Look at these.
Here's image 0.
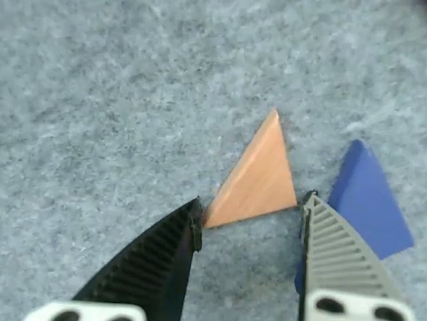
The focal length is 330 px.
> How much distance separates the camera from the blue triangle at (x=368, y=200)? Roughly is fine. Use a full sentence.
From the lens, the blue triangle at (x=368, y=200) is about 102 mm away.
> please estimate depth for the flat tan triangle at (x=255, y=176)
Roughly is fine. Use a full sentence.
The flat tan triangle at (x=255, y=176) appears at a camera distance of 106 mm.
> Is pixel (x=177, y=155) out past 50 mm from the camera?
Yes
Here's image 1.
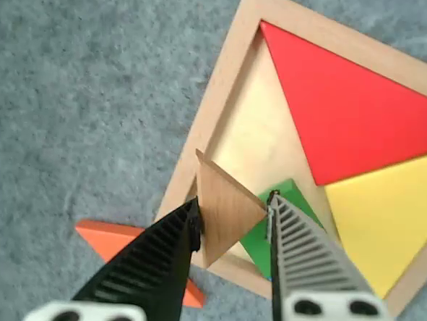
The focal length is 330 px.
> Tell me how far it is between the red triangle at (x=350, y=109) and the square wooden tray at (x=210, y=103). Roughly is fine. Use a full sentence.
The distance of the red triangle at (x=350, y=109) from the square wooden tray at (x=210, y=103) is about 55 mm.
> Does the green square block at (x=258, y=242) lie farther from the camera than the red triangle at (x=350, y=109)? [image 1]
Yes
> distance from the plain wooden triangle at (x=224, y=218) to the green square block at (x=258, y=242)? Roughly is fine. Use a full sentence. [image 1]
Between the plain wooden triangle at (x=224, y=218) and the green square block at (x=258, y=242), the distance is 39 mm.
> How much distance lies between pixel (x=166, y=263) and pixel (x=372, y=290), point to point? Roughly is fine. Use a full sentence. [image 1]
The segment joining pixel (x=166, y=263) and pixel (x=372, y=290) has a length of 55 mm.
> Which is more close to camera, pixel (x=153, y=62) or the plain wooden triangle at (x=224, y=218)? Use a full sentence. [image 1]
For pixel (x=153, y=62) versus the plain wooden triangle at (x=224, y=218), closer to the camera is the plain wooden triangle at (x=224, y=218).
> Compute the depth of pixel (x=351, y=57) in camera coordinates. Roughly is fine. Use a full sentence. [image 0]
Pixel (x=351, y=57) sits 98 mm from the camera.
